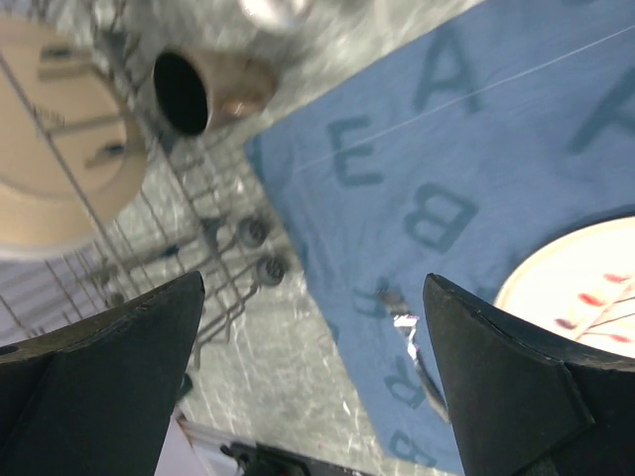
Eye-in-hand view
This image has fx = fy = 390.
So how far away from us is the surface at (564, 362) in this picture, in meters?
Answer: 0.07
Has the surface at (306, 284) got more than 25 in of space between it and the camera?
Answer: No
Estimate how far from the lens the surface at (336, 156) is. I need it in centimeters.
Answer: 34
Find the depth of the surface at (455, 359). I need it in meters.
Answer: 0.11
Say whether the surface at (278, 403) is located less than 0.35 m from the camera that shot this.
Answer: No
